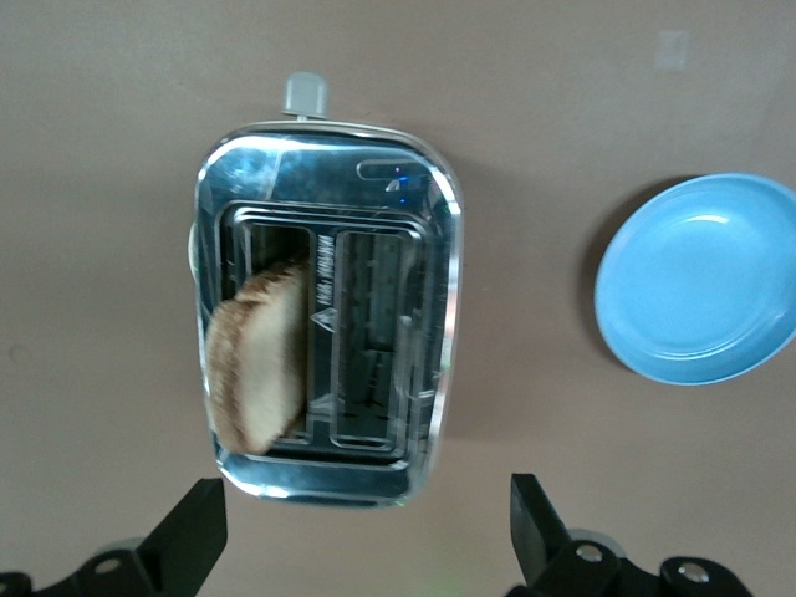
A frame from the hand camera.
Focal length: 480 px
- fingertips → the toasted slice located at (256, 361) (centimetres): 12.2
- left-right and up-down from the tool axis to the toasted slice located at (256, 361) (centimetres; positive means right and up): -6.8, 2.3
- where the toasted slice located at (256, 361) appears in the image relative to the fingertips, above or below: above
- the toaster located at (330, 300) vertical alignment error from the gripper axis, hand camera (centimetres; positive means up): 5.4
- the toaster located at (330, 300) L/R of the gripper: left
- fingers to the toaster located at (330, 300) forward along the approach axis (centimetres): 12.0
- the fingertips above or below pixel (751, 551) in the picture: above
